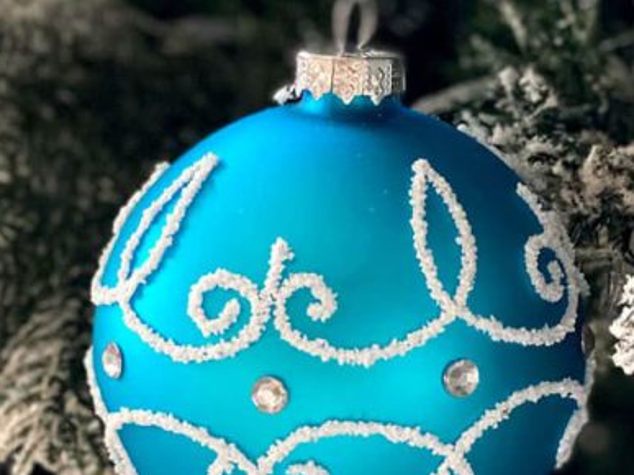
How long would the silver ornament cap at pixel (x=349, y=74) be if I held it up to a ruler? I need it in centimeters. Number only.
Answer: 1.8
